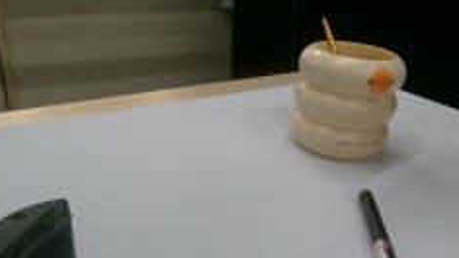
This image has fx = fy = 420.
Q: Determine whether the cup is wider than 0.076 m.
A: Yes
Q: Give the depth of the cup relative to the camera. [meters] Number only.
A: 0.374
